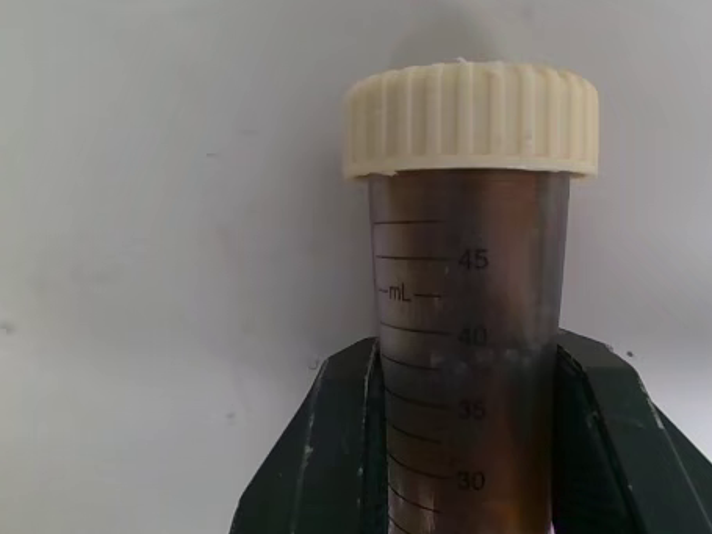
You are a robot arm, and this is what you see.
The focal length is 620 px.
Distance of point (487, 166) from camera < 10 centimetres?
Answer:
Yes
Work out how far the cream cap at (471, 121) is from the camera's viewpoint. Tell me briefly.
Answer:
Roughly 7.0 centimetres from the viewpoint.
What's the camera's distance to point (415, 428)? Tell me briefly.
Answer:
Roughly 8.0 centimetres.
